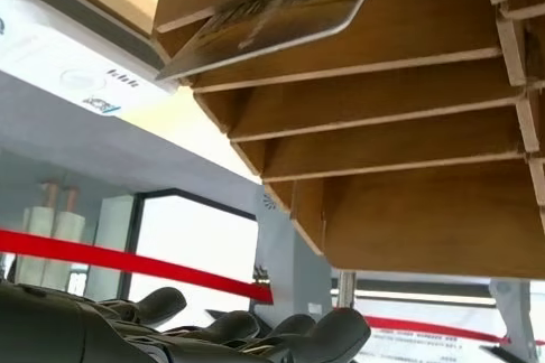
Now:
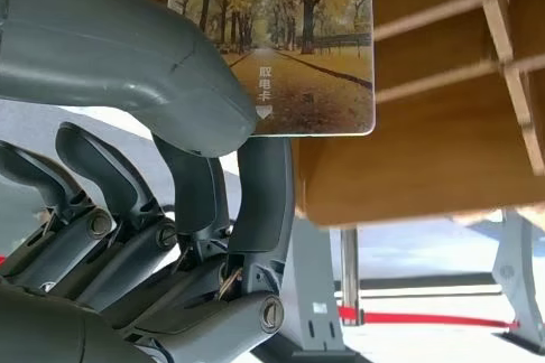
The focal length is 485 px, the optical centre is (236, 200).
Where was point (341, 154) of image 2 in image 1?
[361, 200]
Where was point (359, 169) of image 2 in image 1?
[377, 218]
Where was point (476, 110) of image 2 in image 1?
[496, 178]
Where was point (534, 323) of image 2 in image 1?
[525, 341]
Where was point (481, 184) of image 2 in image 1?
[494, 252]
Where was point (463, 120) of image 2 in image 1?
[483, 186]
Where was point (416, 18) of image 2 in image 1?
[452, 109]
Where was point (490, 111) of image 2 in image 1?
[510, 181]
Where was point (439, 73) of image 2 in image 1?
[466, 155]
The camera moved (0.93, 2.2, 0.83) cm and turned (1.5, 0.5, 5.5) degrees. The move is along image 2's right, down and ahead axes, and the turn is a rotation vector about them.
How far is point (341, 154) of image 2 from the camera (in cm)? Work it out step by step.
Match in image 1: (361, 200)
Lens distortion: small
Without the rotation = (361, 200) rotated by (-1.5, -0.5, -5.5) degrees = (357, 201)
Shift in y = 201 - 154 = 47 px
Pixels from centre = 201 - 200 = 1 px
Depth = (focal length * move down - pixels from centre * move ahead) / shift = (485 * 2.2 - 1 * 0.83) / 47 = (1067 - 0.83) / 47 = 1066.17 / 47 = 22.7 cm
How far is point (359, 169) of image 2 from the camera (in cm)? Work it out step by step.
Match in image 1: (377, 218)
Lens distortion: small
Without the rotation = (377, 218) rotated by (-1.5, -0.5, -5.5) degrees = (374, 217)
Shift in y = 217 - 169 = 48 px
Pixels from centre = 217 - 200 = 17 px
Depth = (focal length * move down - pixels from centre * move ahead) / shift = (485 * 2.2 - 17 * 0.83) / 48 = (1067 - 14.11) / 48 = 1052.89 / 48 = 21.9 cm
